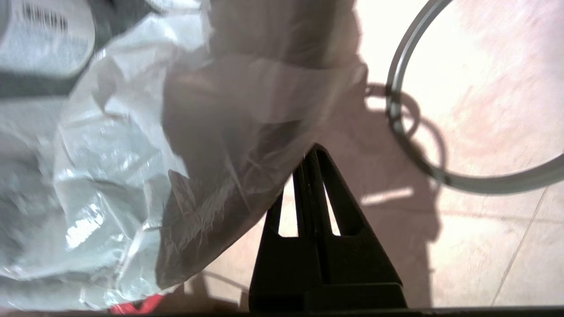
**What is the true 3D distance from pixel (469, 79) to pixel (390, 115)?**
8.9cm.

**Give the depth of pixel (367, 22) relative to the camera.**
29.8cm.

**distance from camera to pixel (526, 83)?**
30.0cm.

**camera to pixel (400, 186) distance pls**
37.3cm.

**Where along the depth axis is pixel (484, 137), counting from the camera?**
33.2cm.

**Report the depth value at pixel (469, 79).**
30.6cm.

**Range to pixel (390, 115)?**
33.5cm.

